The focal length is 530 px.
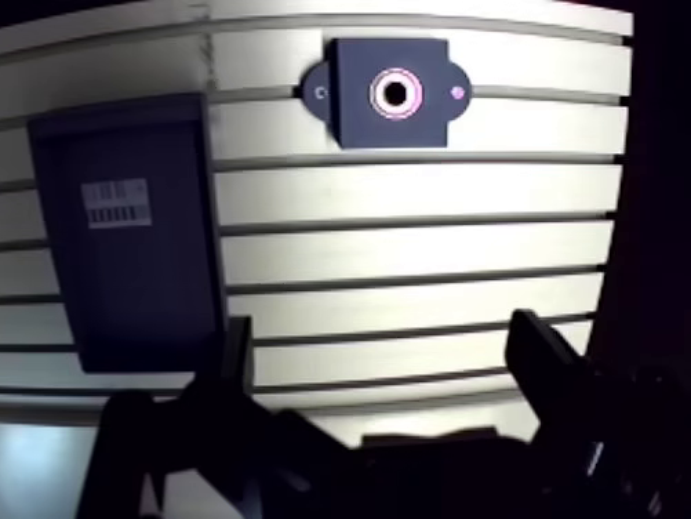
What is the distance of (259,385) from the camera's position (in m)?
0.449

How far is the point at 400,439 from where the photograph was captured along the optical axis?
48.2 centimetres

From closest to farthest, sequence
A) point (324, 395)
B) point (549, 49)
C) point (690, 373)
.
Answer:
point (549, 49) → point (324, 395) → point (690, 373)

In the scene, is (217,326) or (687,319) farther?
(687,319)

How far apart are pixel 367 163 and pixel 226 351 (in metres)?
0.263

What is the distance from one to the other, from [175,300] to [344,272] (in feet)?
0.438

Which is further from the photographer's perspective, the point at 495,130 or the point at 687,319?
the point at 687,319

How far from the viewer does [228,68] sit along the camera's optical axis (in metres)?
0.337

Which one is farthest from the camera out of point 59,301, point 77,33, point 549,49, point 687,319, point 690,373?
point 690,373

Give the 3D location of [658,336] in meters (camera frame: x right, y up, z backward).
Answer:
(1.206, -0.284, -1.755)

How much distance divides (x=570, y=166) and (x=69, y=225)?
39.4 cm

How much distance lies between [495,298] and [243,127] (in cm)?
24.9

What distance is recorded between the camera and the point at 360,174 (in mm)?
381

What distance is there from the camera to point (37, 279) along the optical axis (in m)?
0.381

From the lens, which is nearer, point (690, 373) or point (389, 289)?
point (389, 289)

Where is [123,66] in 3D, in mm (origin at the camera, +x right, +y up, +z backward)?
(-151, 135, -326)

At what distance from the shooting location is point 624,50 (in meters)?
0.361

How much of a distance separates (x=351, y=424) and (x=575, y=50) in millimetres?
373

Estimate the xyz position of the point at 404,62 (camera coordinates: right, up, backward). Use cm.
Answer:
(4.0, 12.7, -32.6)

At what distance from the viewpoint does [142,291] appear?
39.2 centimetres

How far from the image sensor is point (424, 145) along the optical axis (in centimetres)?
35.1

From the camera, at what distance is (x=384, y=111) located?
0.338m

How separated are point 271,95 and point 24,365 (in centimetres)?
32.6
